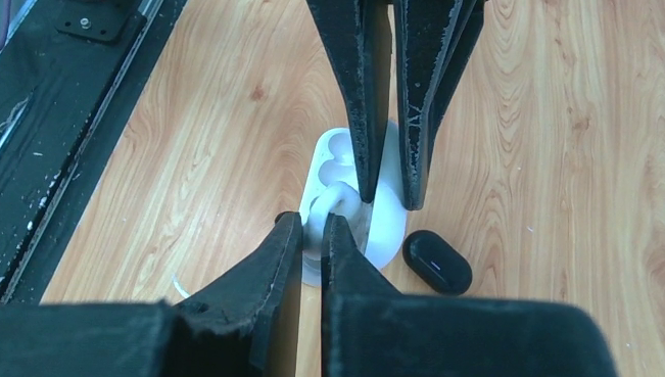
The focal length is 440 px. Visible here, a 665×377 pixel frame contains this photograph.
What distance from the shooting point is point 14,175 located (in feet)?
1.32

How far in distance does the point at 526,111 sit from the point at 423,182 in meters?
0.38

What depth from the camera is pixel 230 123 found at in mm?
443

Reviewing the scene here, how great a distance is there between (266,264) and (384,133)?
73 mm

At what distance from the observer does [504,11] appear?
53.4 centimetres

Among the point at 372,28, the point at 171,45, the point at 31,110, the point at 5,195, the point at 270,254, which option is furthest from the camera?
the point at 171,45

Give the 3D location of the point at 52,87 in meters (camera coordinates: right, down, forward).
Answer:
(-0.287, -0.104, 0.439)

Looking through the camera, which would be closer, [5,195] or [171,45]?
[5,195]

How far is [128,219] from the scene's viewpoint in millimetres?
397

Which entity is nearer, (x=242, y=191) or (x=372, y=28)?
(x=372, y=28)

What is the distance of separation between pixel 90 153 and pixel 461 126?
0.38 metres

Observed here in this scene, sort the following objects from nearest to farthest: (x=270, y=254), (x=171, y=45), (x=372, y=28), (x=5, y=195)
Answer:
(x=270, y=254)
(x=372, y=28)
(x=5, y=195)
(x=171, y=45)

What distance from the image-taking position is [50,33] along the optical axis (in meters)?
0.46

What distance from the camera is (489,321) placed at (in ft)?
0.11

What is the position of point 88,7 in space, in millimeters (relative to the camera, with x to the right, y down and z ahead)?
(-271, -201, 472)

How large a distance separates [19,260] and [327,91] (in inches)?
12.91

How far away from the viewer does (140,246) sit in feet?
1.27

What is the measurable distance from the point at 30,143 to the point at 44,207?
0.07 m

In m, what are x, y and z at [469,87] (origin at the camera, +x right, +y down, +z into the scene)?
(0.152, -0.113, 0.485)

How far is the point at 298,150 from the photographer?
1.435 ft

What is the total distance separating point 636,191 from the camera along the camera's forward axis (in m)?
0.45

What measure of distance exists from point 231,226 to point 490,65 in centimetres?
34.0

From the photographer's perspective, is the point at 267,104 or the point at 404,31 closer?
the point at 404,31
